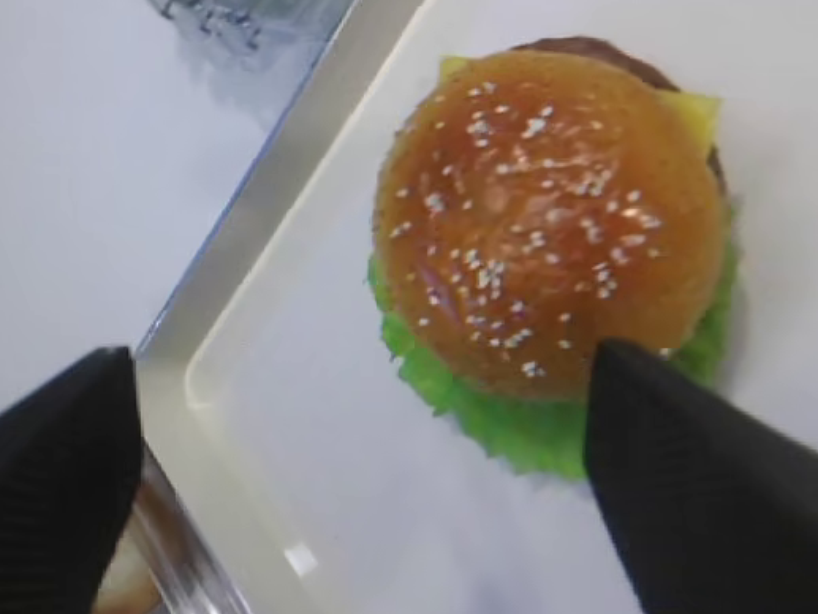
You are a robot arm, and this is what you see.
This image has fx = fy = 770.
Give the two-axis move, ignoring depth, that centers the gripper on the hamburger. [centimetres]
Right by 4.5cm, up by 0.7cm

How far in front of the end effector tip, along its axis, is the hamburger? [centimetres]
Approximately 6.1cm

